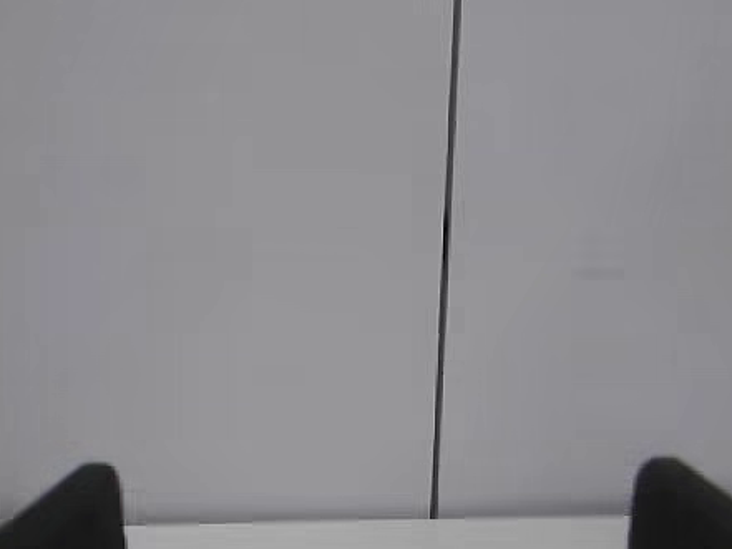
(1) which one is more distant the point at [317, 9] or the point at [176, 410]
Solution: The point at [176, 410]
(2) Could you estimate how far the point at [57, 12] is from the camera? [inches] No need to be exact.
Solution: Around 22 inches
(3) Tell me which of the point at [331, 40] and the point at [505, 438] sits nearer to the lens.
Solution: The point at [331, 40]
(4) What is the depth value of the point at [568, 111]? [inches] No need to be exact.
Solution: Around 24 inches
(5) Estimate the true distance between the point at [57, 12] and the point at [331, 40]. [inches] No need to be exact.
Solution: Around 7 inches
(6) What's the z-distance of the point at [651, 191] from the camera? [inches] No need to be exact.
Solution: Around 25 inches
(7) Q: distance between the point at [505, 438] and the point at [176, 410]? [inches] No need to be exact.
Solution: Around 11 inches
